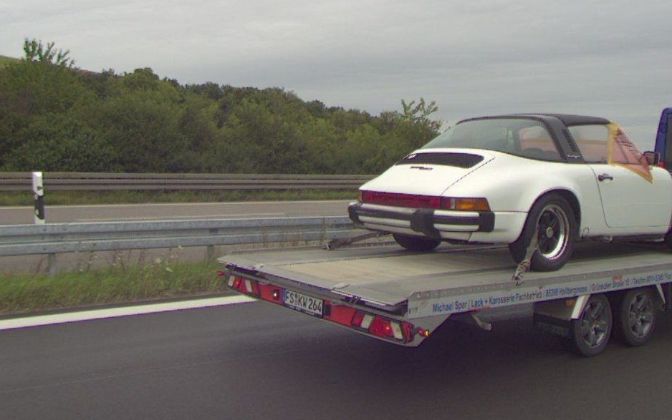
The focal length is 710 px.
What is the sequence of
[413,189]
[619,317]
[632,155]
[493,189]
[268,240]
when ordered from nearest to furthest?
[268,240]
[413,189]
[493,189]
[619,317]
[632,155]

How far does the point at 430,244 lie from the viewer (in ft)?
16.5

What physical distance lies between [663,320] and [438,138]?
10.00 feet

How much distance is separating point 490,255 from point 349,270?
1.49 m

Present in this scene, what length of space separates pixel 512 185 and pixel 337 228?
5.45 feet

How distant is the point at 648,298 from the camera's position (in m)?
8.17

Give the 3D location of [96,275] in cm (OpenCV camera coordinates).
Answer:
(-162, 43, 466)

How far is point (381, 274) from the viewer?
4.78 metres

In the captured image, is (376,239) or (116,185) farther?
(116,185)

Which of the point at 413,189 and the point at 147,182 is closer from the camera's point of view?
the point at 413,189

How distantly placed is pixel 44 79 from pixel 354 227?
26046mm

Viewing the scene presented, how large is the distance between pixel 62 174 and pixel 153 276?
57.6 feet

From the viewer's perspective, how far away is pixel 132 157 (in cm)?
2563

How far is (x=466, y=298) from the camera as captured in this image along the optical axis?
4895mm

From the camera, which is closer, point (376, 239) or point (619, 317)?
point (376, 239)

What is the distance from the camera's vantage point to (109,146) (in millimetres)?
24543

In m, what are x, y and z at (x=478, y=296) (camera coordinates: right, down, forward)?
(0.95, 0.55, 4.97)

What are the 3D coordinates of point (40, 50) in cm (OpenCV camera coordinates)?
(-1193, -617, 2696)

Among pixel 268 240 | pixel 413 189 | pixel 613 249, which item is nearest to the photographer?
pixel 268 240

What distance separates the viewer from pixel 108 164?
24362 millimetres

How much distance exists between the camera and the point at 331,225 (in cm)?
458

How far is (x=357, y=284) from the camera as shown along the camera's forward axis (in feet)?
15.0

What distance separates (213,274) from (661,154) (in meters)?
5.98
